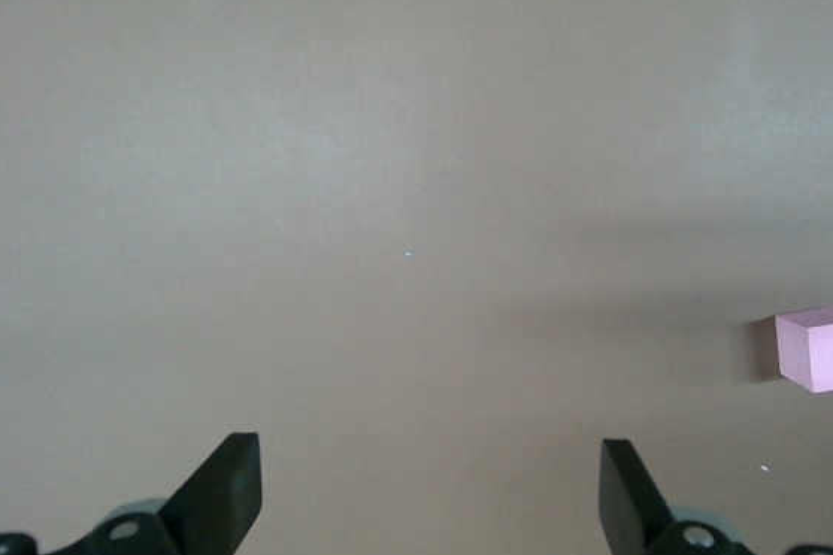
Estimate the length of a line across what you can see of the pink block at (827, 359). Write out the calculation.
Physical span ≈ 8.1 cm
Edge pixels: (822, 308), (830, 389)
Span in pixels = sqrt((830 - 822)^2 + (389 - 308)^2) = 81 px
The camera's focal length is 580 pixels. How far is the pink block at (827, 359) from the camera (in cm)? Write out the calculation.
Depth = focal length * physical span / span in pixels = 580 * 8.1 / 81 = 58.0 cm
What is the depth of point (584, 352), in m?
0.59
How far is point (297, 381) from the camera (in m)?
0.60
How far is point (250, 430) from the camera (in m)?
0.61
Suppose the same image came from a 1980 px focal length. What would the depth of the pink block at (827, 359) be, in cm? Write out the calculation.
Depth = focal length * physical span / span in pixels = 1980 * 8.1 / 81 = 198.0 cm
